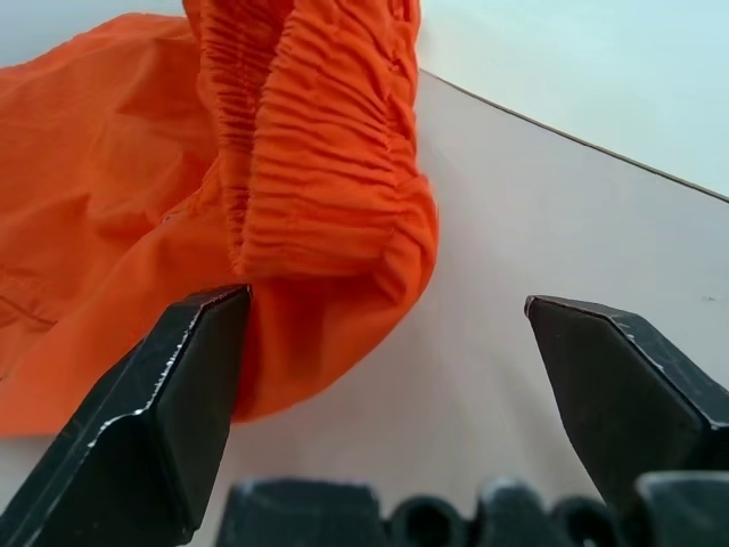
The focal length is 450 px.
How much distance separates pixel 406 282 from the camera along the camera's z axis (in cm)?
9.8

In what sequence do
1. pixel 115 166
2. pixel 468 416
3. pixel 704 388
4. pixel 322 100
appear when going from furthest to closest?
pixel 115 166 > pixel 468 416 > pixel 322 100 > pixel 704 388

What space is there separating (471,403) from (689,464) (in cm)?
6.8

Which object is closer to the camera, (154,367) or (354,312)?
(154,367)

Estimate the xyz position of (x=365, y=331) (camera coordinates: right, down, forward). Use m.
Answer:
(0.002, 0.014, 0.101)

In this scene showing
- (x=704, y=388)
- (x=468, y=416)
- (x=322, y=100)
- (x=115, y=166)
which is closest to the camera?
(x=704, y=388)

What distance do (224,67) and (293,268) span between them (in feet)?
0.150

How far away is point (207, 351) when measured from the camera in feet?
0.239

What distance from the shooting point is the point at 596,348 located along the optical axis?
0.077 m

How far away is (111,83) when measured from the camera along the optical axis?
193 millimetres

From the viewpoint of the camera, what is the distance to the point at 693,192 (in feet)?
0.584

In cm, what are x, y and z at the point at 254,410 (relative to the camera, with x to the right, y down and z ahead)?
(-2.3, 3.2, 10.3)

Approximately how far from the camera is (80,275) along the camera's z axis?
16.0 centimetres

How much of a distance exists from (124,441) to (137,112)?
0.164 meters

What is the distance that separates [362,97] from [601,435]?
0.250ft

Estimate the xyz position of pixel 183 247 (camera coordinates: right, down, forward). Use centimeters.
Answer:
(-4.6, -0.6, 12.1)

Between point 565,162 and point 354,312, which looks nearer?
point 354,312

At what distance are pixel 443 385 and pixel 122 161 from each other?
14.1 cm

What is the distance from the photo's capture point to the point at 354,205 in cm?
8.7

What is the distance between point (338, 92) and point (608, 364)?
0.068 meters

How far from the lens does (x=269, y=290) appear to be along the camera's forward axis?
0.310 ft

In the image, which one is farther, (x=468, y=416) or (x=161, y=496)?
(x=468, y=416)

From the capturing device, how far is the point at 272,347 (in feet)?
0.323
